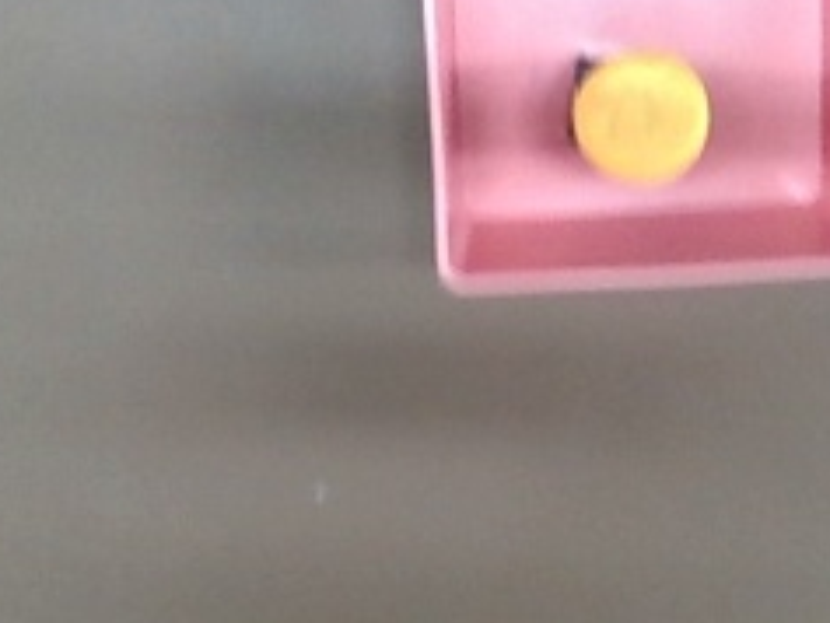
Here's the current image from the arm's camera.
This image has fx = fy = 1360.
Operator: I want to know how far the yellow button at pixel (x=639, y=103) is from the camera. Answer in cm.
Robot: Roughly 39.7 centimeters.
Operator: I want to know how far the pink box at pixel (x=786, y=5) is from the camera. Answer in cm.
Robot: Roughly 46.6 centimeters.
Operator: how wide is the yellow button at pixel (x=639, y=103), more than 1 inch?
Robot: Yes.
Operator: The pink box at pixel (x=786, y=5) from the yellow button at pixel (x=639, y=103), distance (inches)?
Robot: Roughly 4.1 inches.
